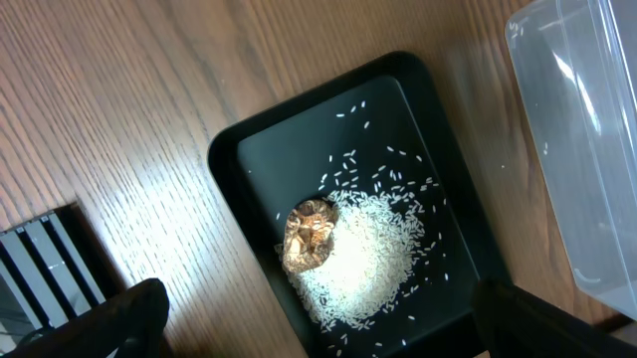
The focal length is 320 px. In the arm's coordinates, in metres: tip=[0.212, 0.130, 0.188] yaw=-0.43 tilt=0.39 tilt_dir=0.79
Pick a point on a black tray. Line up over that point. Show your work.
Black tray: pixel (271, 152)
Spot straight below the gripper: (288, 197)
Offset right in the picture ≈ -0.016 m
Offset up in the picture ≈ 0.039 m
Picture right, in the arm's axes = (cos(yaw), sin(yaw)) = (cos(-0.43), sin(-0.43)) = (0.909, -0.417)
Picture up, in the arm's axes = (-sin(yaw), cos(yaw)) = (0.417, 0.909)
Move = offset right * picture right + offset up * picture up = -0.016 * (0.909, -0.417) + 0.039 * (0.417, 0.909) = (0.002, 0.042) m
Goal = tip + move = (0.212, 0.130) + (0.002, 0.042) = (0.214, 0.172) m
Length of the move = sqrt(0.002^2 + 0.042^2) = 0.042 m
Lined up before the move (within 0.02 m)? 0.042 >= 0.02, so no
